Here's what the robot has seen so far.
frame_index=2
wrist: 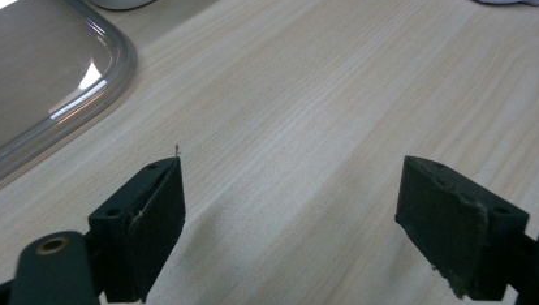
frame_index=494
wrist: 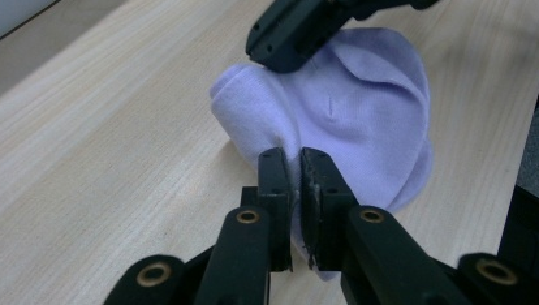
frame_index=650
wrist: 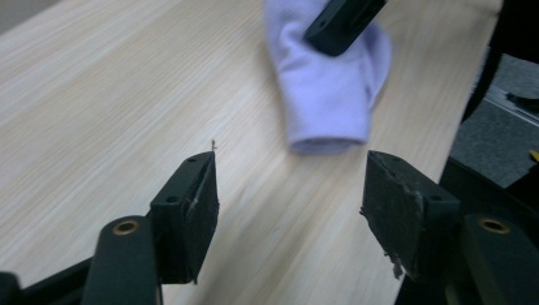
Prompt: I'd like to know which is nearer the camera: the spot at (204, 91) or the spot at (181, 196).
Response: The closer one is the spot at (181, 196).

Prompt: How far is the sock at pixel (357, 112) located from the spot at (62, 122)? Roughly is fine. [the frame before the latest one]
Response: roughly 14cm

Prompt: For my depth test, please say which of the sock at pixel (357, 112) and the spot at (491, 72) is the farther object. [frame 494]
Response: The spot at (491, 72) is the more distant one.

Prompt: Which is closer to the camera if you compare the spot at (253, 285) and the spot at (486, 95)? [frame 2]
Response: Pretty sure it's the spot at (253, 285).

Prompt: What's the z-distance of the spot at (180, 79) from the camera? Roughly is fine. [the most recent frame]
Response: Maybe 16cm.

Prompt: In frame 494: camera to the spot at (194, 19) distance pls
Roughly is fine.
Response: Its depth is about 17cm.

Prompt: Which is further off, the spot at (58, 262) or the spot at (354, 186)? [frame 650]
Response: The more distant is the spot at (354, 186).

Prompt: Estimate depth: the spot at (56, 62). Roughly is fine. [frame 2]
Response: Approximately 16cm.

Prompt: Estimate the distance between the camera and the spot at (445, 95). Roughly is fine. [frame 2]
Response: 15cm.

